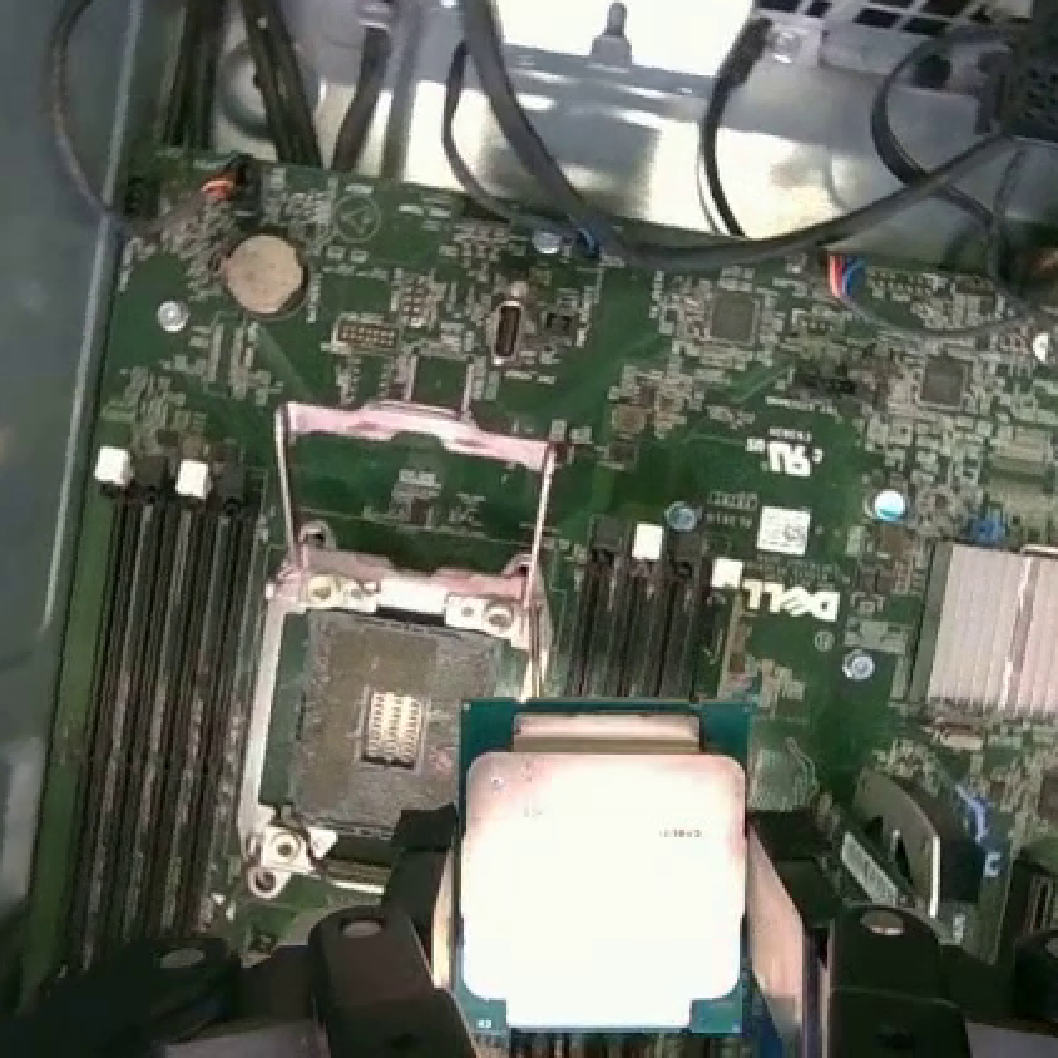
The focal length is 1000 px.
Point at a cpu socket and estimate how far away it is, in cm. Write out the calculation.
Position in the image: (389, 720)
Endpoints: (262, 642), (544, 670)
Size in the image = sqrt((544 - 262)**2 + (670 - 642)**2) = 283 px
Physical size ~ 7.6 cm
Distance from the camera = focal length * physical size / size in the image = 1000 * 7.6 / 283 = 26.9 cm
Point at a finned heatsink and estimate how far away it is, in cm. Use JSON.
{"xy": [1029, 630], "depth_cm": 25.8}
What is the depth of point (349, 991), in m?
0.091
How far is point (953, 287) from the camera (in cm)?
26.5
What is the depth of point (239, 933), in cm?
26.9
